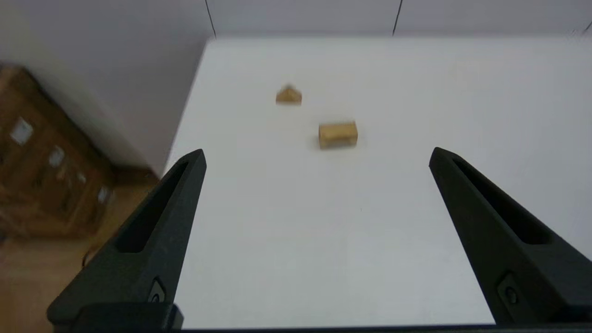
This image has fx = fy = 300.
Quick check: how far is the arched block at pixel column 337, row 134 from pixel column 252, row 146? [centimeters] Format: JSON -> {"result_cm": 14.4}
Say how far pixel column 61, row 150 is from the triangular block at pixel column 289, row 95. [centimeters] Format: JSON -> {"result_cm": 91.2}
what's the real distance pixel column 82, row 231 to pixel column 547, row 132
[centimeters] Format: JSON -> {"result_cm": 144.7}
